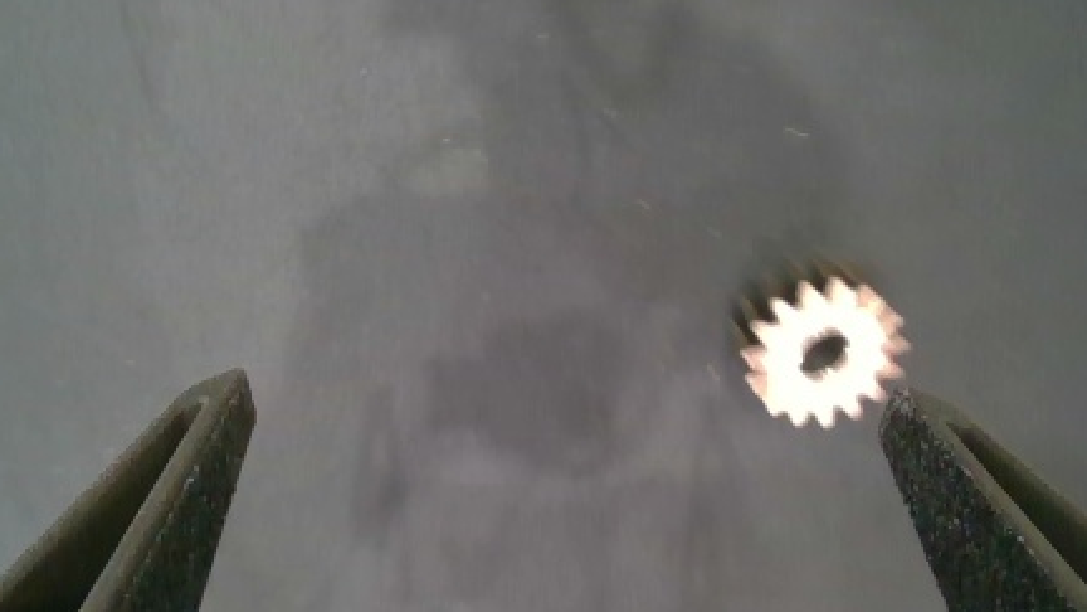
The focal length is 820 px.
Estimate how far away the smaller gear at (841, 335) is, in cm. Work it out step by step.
Real size ≈ 4.0 cm
Edge pixels: (766, 402), (883, 300)
Size in pixels = sqrt((883 - 766)^2 + (402 - 300)^2) = 155 px
Distance = focal length * real size / size in pixels = 820 * 4.0 / 155 = 21.2 cm
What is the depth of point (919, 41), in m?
0.202
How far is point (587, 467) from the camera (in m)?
0.271
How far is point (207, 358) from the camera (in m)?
0.253
